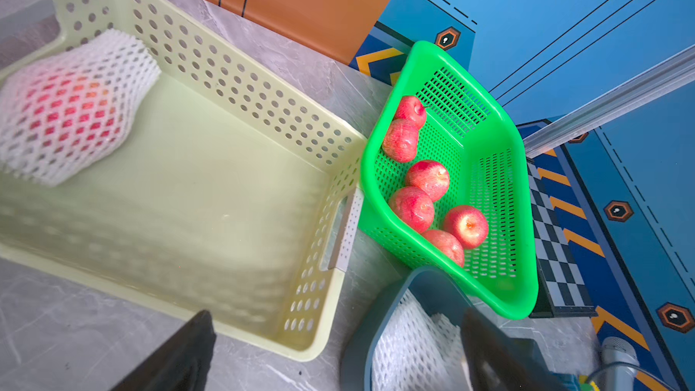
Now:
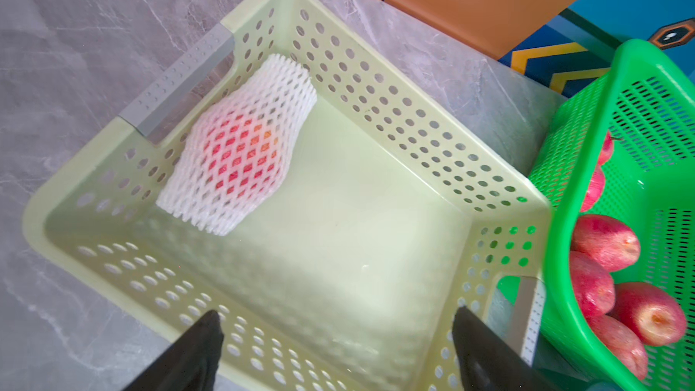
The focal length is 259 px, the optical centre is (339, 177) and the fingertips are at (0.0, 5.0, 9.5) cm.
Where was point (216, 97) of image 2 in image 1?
[40, 57]
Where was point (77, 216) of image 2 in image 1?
out of view
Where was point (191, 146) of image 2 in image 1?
[4, 91]
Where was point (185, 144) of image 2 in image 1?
out of view
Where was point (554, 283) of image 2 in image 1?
[366, 189]
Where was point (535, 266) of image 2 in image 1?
[356, 180]
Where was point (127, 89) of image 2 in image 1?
out of view
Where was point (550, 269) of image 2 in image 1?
[363, 179]
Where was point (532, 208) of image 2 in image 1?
[355, 144]
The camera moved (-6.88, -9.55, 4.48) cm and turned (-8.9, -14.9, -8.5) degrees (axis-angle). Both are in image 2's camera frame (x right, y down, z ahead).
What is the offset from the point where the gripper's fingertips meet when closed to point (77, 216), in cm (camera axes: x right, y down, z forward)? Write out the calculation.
Same point in image 1: out of view, so can't triangulate
Depth by eye ≈ 13.4 cm
Right of the camera = (x − centre x) × depth / focal length = (77 − 339) × 13.4 / 259 = -13.6 cm
Down from the camera = (y − centre y) × depth / focal length = (216 − 177) × 13.4 / 259 = 2.0 cm
Offset = (right, down, depth) − fingertips = (-13.6, 2.0, 13.4) − (0.0, 5.0, 9.5) = (-13.6, -3.0, 3.9) cm
Between the fingers? no
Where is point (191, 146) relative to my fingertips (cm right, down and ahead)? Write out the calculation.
Same point in image 1: (4, 91)
Lens distortion: small
Corrected for the turn = (4, 91) rotated by (8.9, 14.9, 8.5) degrees = (141, 34)
Disparity in y = 34 − 146 = -112 px
Pixels from centre = 34 − 177 = -143 px
Depth = (focal length × move down − pixels from centre × move ahead) / disparity = (259 × (-9.55) − (-143) × 4.48) / (-112) = (-2473.45 − (-640.64)) / (-112) = -1832.81 / (-112) = 16.4 cm
Right of the camera ≈ -9.4 cm
Down from the camera ≈ -1.8 cm
Offset = (right, down, depth) − fingertips = (-9.4, -1.8, 16.4) − (0.0, 5.0, 9.5) = (-9.4, -6.8, 6.9) cm
Between the fingers? no
